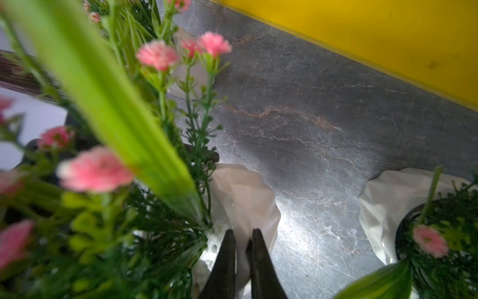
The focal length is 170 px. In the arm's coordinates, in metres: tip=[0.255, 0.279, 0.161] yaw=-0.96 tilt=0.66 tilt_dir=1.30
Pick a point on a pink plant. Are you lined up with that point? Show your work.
Pink plant: at (429, 239)
Spot straight below the gripper: (241, 240)
Error right in the picture ~ 0.082 m
Error up in the picture ~ 0.014 m
Picture right, in the arm's axes = (cos(yaw), sin(yaw)) = (cos(-0.96), sin(-0.96)) = (0.574, -0.819)
Picture up, in the arm's axes = (-sin(yaw), cos(yaw)) = (0.819, 0.574)
Move = error right * picture right + error up * picture up = 0.082 * (0.574, -0.819) + 0.014 * (0.819, 0.574) = (0.059, -0.059) m
Goal = tip + move = (0.255, 0.279) + (0.059, -0.059) = (0.314, 0.220) m
Length of the move = sqrt(0.059**2 + (-0.059)**2) = 0.083 m
Lined up (within 0.02 m)? 0.083 >= 0.02, so no
